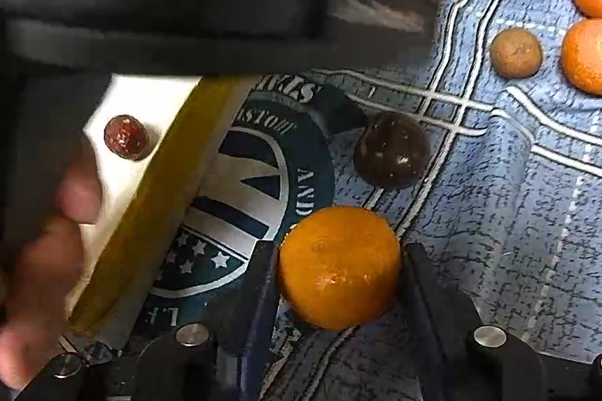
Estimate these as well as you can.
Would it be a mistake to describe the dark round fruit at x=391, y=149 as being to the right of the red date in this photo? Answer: No.
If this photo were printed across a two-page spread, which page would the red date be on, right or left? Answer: Left.
